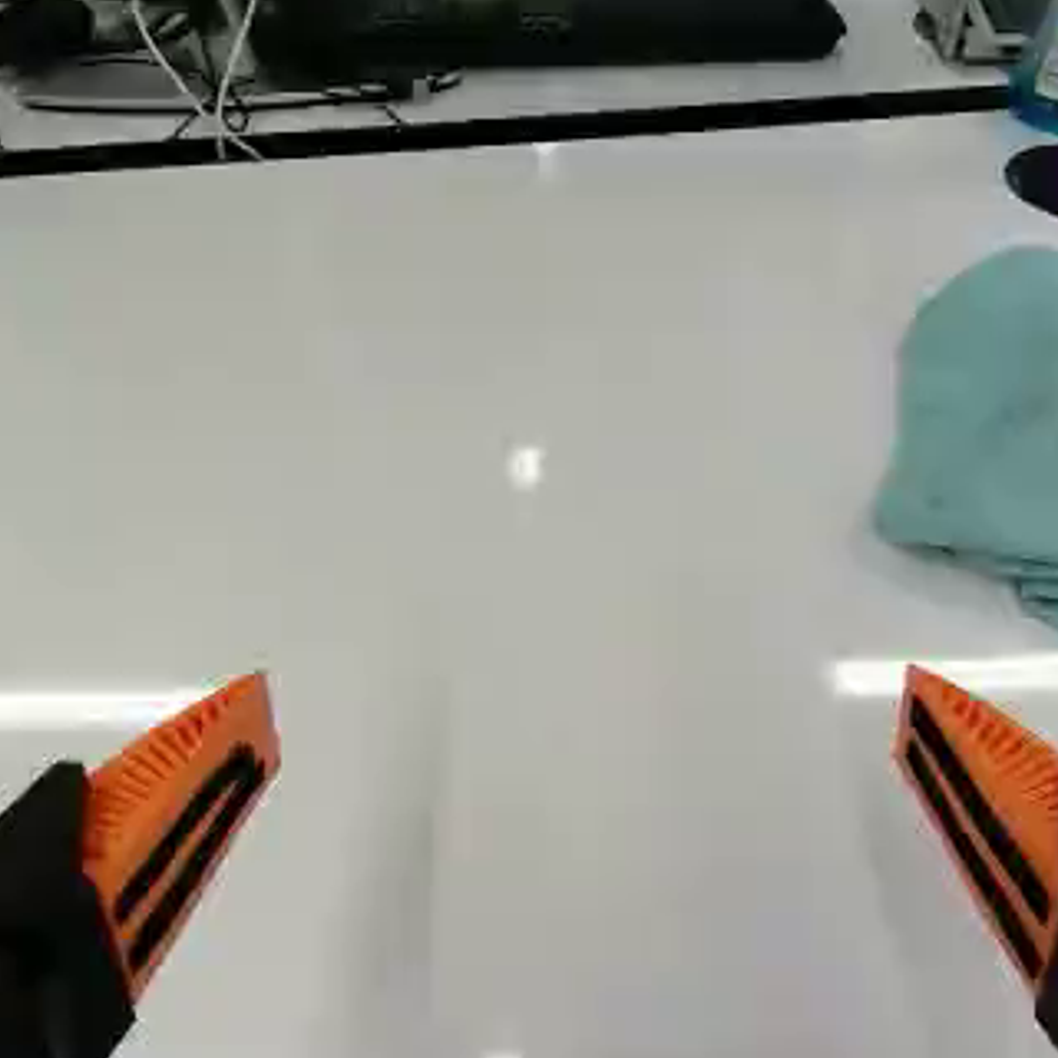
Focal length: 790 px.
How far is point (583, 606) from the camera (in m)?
0.322
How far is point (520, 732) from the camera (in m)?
0.289
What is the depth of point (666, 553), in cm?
33.5
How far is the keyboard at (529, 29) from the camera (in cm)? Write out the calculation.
Physical size ≈ 43.8 cm
Edge pixels: (256, 34), (844, 25)
Size in pixels = √((844 - 256)² + (34 - 25)²) = 588 px
Depth = focal length × physical size / size in pixels = 790 × 43.8 / 588 = 58.8 cm
